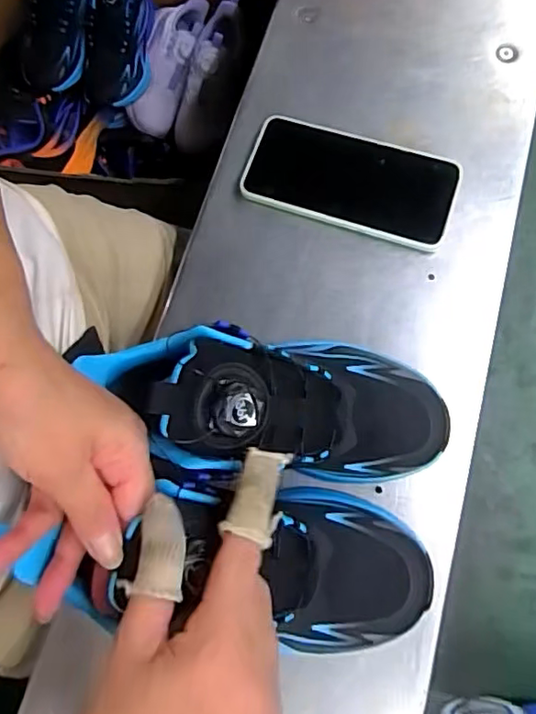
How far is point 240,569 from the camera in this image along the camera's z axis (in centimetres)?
27.4

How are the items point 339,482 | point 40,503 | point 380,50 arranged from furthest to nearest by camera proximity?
point 380,50
point 339,482
point 40,503

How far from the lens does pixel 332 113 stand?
17.42 inches

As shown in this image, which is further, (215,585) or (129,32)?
(129,32)

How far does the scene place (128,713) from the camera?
0.252 meters

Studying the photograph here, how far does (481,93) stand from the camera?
1.454 ft

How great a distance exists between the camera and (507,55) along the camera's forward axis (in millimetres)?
446

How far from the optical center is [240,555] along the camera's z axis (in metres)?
0.277

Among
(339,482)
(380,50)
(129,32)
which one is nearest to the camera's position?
(339,482)

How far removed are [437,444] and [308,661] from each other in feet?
0.497

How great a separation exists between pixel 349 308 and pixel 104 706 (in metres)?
0.271

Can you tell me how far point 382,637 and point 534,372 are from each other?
20.9 cm

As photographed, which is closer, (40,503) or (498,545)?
(40,503)

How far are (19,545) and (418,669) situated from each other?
10.09 inches

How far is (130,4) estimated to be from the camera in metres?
0.728

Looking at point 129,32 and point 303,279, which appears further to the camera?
point 129,32

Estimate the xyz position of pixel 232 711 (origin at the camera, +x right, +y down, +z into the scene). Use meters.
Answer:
(-0.014, 0.136, 0.257)

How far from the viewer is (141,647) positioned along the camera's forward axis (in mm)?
264

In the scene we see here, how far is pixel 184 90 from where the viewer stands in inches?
31.70

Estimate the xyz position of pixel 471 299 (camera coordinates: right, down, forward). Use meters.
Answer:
(0.152, -0.047, 0.430)

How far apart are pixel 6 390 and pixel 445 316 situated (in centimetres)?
30.1

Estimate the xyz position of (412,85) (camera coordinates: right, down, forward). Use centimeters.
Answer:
(12.2, -22.9, 44.8)

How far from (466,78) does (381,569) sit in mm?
377
